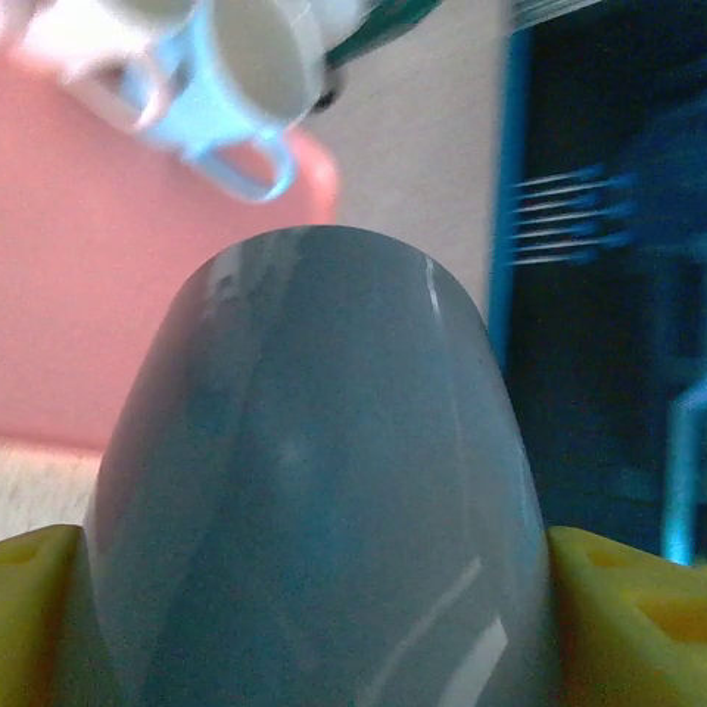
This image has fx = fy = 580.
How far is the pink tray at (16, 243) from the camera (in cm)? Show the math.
Real span ≈ 19.6 cm
Edges: (38, 441), (81, 109)
Span in the image = √((81 - 38)² + (441 - 109)²) = 335 px
Distance = focal length × real span / span in the image = 580 × 19.6 / 335 = 33.9 cm
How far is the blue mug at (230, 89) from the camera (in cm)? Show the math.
Real span ≈ 8.2 cm
Edges: (164, 69), (306, 112)
Span in the image = √((306 - 164)² + (112 - 69)²) = 148 px
Distance = focal length × real span / span in the image = 580 × 8.2 / 148 = 32.1 cm
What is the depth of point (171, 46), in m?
0.286
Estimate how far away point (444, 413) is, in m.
0.079
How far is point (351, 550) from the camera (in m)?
0.065
